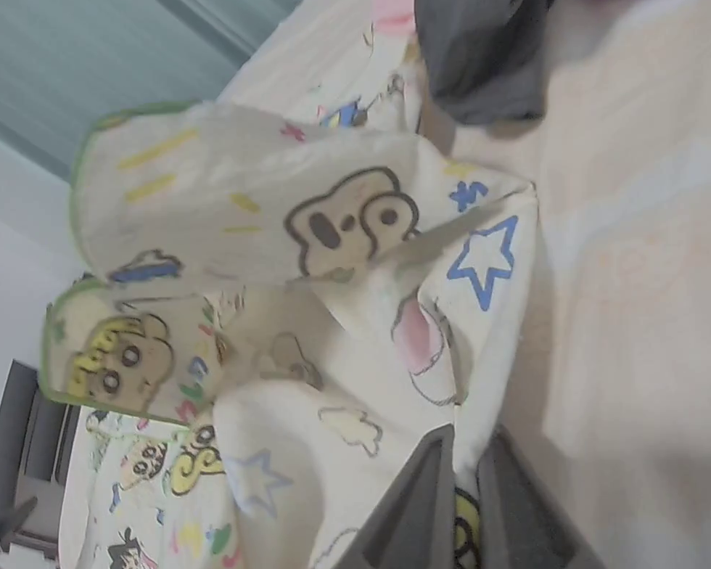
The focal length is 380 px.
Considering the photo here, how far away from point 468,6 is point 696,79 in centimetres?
6.9

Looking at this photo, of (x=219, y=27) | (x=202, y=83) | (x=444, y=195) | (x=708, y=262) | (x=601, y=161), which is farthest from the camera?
(x=202, y=83)

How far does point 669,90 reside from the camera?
0.07m

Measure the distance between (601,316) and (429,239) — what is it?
5.4 cm

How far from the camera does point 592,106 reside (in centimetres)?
8.5

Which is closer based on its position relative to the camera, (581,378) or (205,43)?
(581,378)

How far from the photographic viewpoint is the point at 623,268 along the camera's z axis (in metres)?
0.07

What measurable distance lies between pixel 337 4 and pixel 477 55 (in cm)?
45.6

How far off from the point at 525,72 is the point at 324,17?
1.555 feet

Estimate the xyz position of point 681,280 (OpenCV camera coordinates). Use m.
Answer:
(0.064, 0.001, 0.056)

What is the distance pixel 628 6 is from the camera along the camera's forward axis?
0.08m

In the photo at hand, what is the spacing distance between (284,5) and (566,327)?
153.9cm

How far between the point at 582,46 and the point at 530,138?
42 millimetres

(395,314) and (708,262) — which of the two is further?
(395,314)

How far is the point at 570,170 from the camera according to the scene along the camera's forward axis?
0.279 ft

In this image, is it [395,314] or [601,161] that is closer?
[601,161]

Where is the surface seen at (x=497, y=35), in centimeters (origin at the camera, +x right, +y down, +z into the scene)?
(4.0, -7.5, 9.2)

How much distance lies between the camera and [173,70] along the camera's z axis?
1.44 m

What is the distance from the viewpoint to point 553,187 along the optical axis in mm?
88

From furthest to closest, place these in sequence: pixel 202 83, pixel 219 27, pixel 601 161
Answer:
pixel 202 83
pixel 219 27
pixel 601 161

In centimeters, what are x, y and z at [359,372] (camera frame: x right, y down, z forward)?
(0.1, 3.0, 13.0)

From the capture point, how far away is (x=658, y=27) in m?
0.07

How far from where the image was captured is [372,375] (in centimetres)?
12.4
